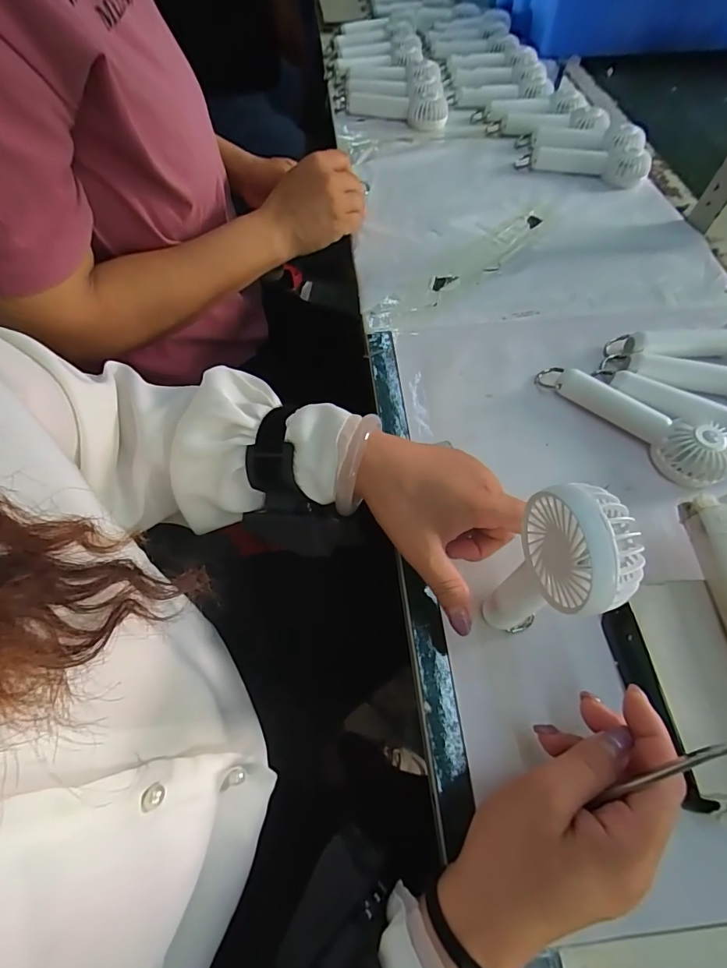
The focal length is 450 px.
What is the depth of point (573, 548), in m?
0.223
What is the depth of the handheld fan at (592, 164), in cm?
59.4
